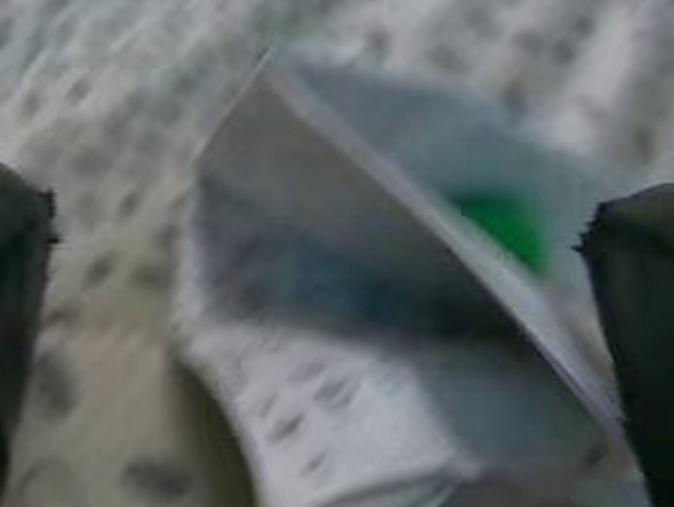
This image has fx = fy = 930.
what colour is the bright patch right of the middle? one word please green
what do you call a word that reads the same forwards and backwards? a palindrome
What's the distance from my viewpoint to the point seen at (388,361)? Roughly 0.114 metres
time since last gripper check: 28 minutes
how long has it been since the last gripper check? it's been 28 minutes since the last gripper check.
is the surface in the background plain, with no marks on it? no, it's pale with darker spots all over it.
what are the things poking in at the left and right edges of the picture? the gripper's fingers
